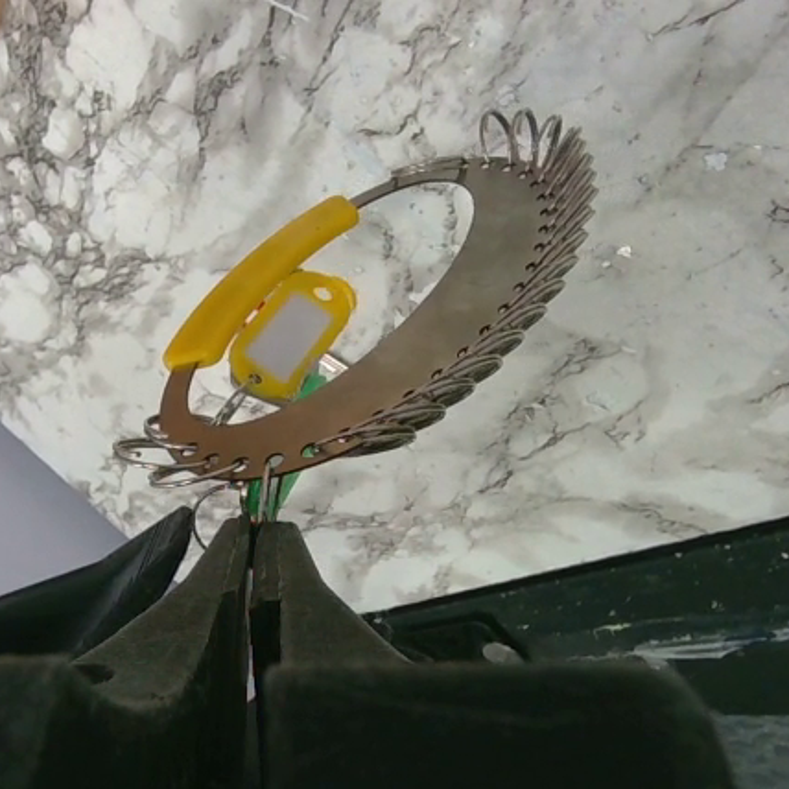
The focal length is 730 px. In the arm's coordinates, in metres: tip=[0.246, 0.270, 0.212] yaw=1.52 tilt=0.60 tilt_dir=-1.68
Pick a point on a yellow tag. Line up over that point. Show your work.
Yellow tag: at (299, 321)
Going straight down, the gripper lands at: (280, 509)
Gap right in the picture ~ -0.025 m (measured in the arm's xy plane; from this camera angle, the point appears right of the landing spot)
Gap up in the picture ~ 0.008 m
Picture right, in the arm's axes = (cos(yaw), sin(yaw)) = (cos(1.52), sin(1.52)) = (0.051, 0.999)
Picture up, in the arm's axes = (-sin(yaw), cos(yaw)) = (-0.999, 0.051)
Move = gap right * picture right + gap up * picture up = -0.025 * (0.051, 0.999) + 0.008 * (-0.999, 0.051) = (-0.009, -0.025) m
Target = tip + move = (0.246, 0.270) + (-0.009, -0.025) = (0.237, 0.245) m
Distance to move = sqrt((-0.009)**2 + (-0.025)**2) = 0.027 m
Already lined up (within 0.02 m)? 0.027 >= 0.02, so no
